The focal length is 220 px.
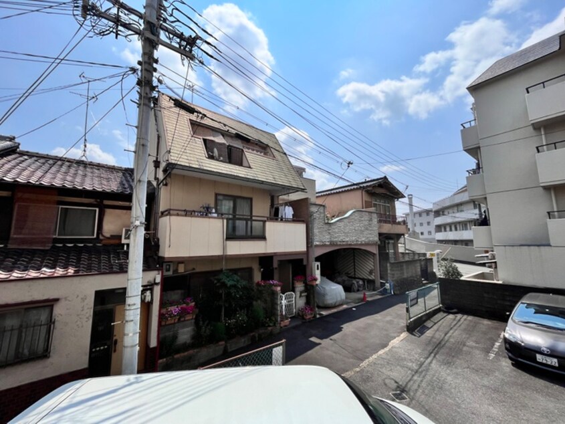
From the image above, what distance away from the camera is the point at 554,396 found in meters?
4.59

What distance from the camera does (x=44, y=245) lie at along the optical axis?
571cm

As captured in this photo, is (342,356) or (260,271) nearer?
(342,356)

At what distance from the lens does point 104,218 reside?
6.82 meters

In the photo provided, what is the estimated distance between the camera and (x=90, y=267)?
5160 mm

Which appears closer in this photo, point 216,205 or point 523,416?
point 523,416

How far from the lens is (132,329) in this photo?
3.75m

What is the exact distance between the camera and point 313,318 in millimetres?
9605

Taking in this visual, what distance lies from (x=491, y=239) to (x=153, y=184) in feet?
50.1

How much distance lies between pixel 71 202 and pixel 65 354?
407 centimetres

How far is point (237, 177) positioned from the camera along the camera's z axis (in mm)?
8215

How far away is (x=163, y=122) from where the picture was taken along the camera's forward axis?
26.0 ft

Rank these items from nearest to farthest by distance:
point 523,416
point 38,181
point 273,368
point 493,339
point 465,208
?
1. point 273,368
2. point 523,416
3. point 38,181
4. point 493,339
5. point 465,208

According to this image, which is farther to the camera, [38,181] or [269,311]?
[269,311]

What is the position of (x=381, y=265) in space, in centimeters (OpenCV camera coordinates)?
(676, 368, 1519)

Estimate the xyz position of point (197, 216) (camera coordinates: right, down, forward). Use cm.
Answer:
(-265, 14, 697)

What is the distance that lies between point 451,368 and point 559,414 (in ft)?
5.91

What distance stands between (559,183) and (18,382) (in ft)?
55.3

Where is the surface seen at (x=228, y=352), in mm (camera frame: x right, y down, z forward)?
(-1667, 4341, 6865)

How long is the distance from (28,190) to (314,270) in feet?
32.3

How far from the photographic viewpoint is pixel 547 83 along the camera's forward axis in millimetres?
9669

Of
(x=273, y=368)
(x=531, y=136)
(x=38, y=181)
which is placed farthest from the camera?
(x=531, y=136)

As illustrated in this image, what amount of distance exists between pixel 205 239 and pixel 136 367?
3.78 metres
